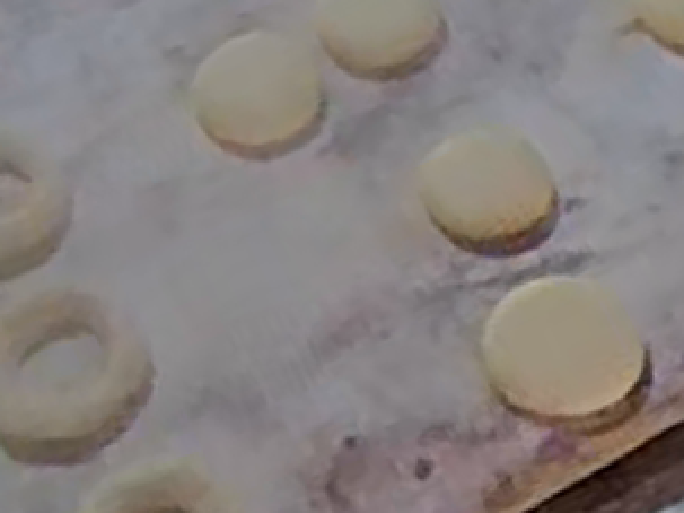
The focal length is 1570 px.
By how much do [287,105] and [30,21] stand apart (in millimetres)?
157

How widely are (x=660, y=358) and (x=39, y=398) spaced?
0.264 meters

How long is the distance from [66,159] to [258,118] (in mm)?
95

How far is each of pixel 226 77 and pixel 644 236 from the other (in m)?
0.218

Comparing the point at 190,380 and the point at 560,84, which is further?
the point at 560,84

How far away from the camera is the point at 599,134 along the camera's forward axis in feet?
2.373

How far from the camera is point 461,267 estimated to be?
27.27 inches

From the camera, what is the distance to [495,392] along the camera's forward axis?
2.138 ft

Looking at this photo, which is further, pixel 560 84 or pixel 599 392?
pixel 560 84

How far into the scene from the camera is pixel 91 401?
67.7 cm

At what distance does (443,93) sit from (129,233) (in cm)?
16.2

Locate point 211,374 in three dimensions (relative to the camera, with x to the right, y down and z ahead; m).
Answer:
(-0.056, 0.050, 0.677)

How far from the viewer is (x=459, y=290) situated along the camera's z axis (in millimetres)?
686

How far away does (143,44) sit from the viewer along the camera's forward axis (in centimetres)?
78.8

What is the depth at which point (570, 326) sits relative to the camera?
661mm

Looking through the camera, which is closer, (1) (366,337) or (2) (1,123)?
(1) (366,337)

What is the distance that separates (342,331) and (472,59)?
161mm

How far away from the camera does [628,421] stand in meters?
0.643

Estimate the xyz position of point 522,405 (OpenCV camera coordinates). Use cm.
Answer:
(7.4, 6.1, 64.7)

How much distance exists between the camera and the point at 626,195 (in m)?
0.703

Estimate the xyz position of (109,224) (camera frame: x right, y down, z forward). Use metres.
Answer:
(-0.108, -0.015, 0.731)
